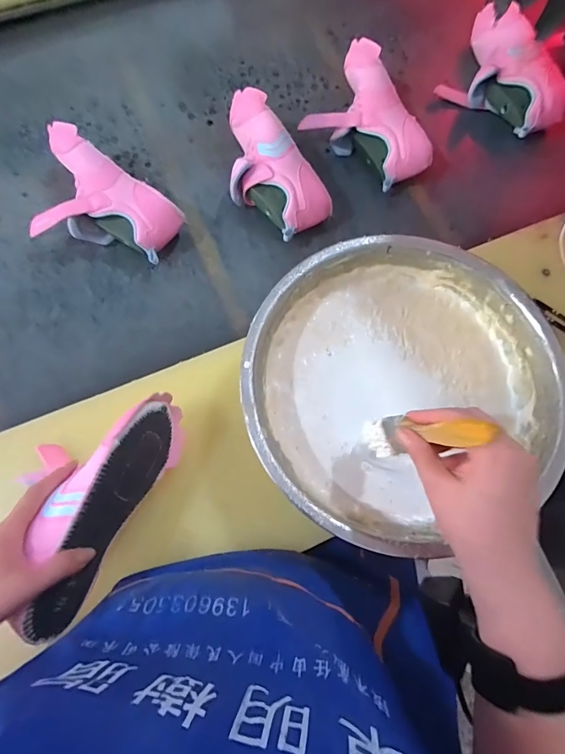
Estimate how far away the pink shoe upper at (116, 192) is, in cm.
59.1
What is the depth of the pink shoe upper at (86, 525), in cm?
41.7
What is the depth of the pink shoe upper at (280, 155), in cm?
62.0
